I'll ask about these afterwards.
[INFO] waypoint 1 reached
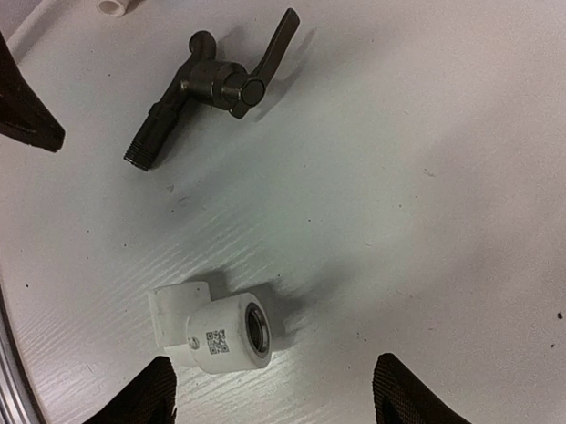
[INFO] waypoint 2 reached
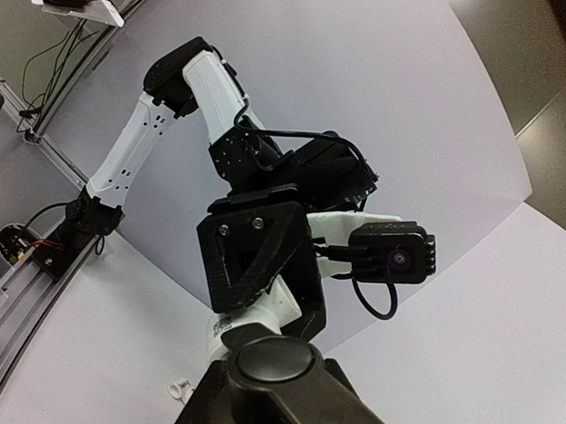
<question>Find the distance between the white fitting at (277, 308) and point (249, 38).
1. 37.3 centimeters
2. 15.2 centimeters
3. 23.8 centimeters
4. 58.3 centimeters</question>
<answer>4</answer>
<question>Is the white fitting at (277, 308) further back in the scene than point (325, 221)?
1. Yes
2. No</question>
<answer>2</answer>
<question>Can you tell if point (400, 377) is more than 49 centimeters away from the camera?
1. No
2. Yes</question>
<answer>2</answer>
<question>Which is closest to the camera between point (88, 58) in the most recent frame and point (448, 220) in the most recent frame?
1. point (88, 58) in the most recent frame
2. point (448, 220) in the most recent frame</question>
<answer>1</answer>
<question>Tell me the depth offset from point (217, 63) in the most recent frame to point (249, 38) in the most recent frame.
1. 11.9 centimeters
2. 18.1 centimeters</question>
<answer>2</answer>
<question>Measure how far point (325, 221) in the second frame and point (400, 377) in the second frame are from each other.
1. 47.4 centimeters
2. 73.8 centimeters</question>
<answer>2</answer>
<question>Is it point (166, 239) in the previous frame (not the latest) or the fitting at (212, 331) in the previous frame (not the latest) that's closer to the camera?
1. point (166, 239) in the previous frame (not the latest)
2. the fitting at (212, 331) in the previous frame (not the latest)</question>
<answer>2</answer>
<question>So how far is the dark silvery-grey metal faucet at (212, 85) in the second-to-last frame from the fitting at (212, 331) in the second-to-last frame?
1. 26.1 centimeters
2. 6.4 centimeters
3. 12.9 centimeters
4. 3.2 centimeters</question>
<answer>3</answer>
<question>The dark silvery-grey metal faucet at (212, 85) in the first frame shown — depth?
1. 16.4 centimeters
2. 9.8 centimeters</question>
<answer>1</answer>
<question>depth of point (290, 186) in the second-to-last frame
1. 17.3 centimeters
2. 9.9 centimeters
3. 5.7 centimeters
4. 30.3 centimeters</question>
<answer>1</answer>
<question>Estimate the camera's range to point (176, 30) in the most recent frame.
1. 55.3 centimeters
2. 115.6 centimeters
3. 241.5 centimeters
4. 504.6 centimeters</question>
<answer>1</answer>
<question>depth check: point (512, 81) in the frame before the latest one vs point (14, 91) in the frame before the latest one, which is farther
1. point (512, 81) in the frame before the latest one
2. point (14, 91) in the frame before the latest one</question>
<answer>1</answer>
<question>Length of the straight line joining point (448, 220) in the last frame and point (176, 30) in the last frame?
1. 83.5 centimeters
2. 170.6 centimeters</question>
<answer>1</answer>
